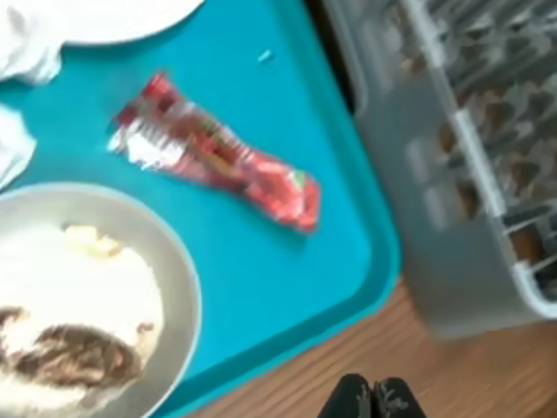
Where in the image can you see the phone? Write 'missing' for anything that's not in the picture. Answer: missing
nearer the camera? the spot at pixel (509, 25) or the spot at pixel (287, 216)
Tell me briefly. Answer: The spot at pixel (287, 216), I think.
Point to a bowl, then give the depth in inches. Write 'missing' for anything that's not in the picture. Answer: (43, 319), 12.0 in
